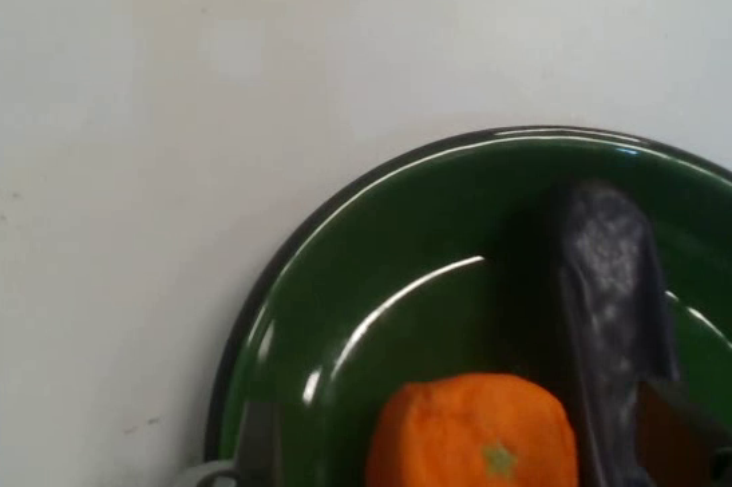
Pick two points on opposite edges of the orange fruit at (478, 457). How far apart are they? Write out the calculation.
Actual size ≈ 5.4 cm
Endpoints: (366, 470), (577, 447)
Size in the image = √((577 − 366)² + (470 − 447)²) = 212 px
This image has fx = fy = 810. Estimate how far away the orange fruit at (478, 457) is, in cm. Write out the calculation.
Depth = focal length × actual size ÷ size in the image = 810 × 5.4 ÷ 212 = 20.6 cm
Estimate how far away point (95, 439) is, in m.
0.233
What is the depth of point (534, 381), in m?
0.237
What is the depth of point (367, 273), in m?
0.245
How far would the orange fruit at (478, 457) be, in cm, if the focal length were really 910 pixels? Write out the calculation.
Depth = focal length × actual size ÷ size in the image = 910 × 5.4 ÷ 212 = 23.2 cm
